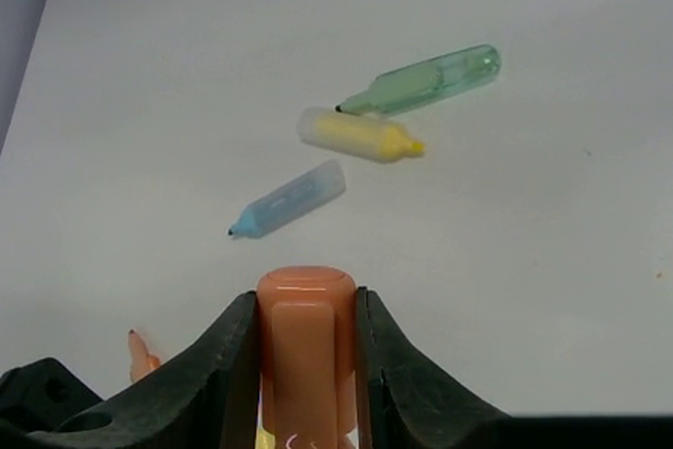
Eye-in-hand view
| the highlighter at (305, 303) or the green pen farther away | The green pen. |
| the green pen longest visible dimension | 11 centimeters. |
